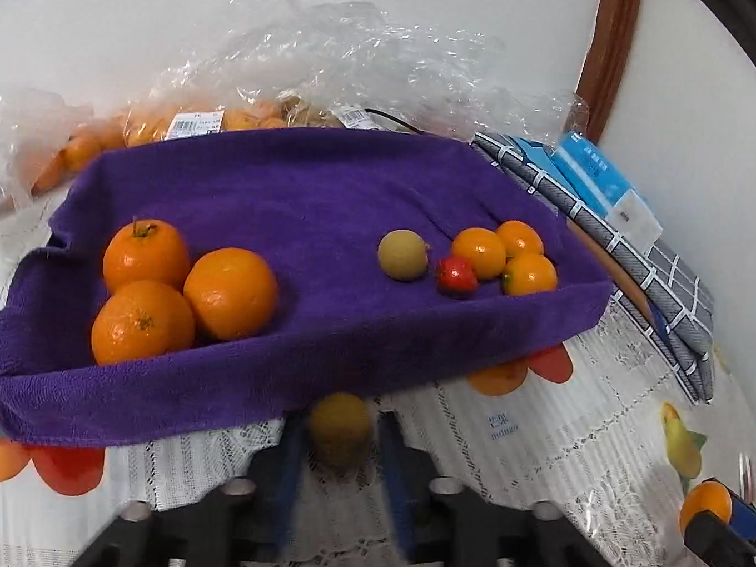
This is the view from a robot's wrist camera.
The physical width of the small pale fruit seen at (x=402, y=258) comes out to 0.026 m.
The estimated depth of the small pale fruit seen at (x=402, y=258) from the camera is 0.168 m.
